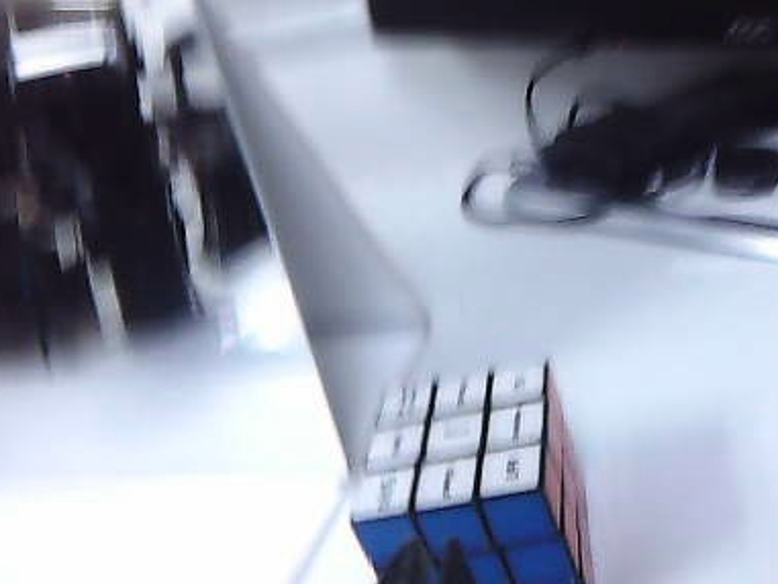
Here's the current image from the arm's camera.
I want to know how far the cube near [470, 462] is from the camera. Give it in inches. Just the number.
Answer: 10.5
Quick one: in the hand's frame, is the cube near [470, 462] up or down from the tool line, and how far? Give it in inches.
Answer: 4.9 down
